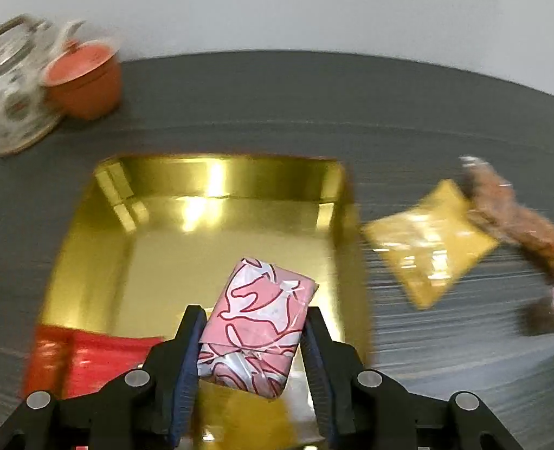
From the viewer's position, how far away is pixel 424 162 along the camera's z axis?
0.938 ft

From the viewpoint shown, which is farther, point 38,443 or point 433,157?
point 433,157

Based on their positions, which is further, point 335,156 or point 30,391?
point 335,156

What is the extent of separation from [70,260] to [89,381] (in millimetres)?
76

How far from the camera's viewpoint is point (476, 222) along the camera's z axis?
0.723 feet

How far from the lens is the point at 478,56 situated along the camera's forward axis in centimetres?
38.1

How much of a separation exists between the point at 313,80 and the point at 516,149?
0.25 m

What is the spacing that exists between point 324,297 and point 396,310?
50 millimetres

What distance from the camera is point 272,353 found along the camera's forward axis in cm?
10.1

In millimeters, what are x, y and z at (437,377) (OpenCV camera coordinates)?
(105, 97, 182)

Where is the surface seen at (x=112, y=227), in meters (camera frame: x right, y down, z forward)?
(-0.122, 0.002, 0.228)

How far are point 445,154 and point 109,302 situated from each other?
316 millimetres

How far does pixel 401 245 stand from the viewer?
0.23 metres

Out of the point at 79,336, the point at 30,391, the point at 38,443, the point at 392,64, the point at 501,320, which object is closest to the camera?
the point at 38,443

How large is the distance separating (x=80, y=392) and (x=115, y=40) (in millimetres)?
413

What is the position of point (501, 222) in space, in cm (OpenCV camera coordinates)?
(17.5, -0.3, 21.8)

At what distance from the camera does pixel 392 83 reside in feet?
1.18

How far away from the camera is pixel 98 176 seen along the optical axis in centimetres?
20.7

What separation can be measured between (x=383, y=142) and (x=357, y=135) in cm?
2.6

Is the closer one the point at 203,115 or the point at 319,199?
the point at 319,199

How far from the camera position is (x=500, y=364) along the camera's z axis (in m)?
0.18

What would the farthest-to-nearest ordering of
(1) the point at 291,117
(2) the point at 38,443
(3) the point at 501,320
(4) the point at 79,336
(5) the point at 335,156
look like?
(1) the point at 291,117
(5) the point at 335,156
(3) the point at 501,320
(4) the point at 79,336
(2) the point at 38,443

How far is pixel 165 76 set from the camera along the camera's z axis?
1.180 feet
